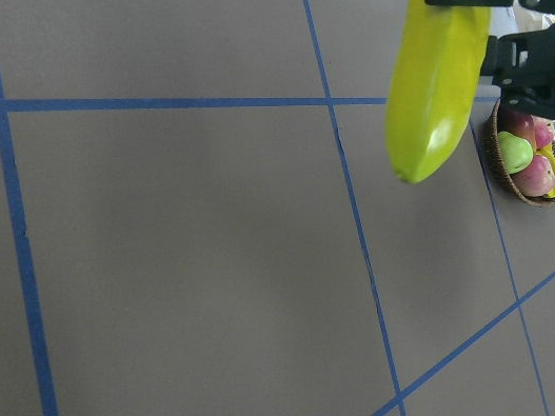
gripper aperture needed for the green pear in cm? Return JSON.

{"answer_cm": 5.4}

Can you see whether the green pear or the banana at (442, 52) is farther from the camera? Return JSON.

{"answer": "green pear"}

